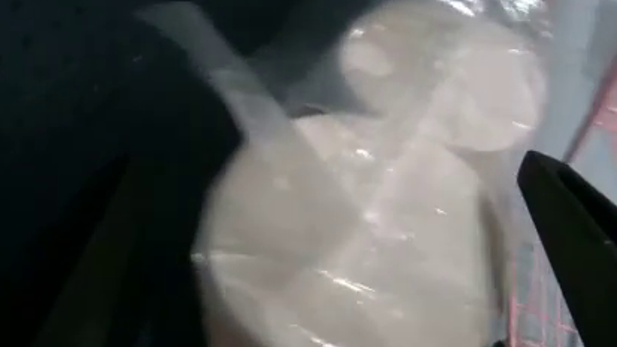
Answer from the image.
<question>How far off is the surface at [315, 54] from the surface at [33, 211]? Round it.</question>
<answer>approx. 27 centimetres</answer>
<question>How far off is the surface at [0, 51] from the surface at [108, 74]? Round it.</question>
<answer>approx. 9 centimetres</answer>
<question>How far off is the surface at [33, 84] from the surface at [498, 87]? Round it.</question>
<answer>approx. 31 centimetres</answer>
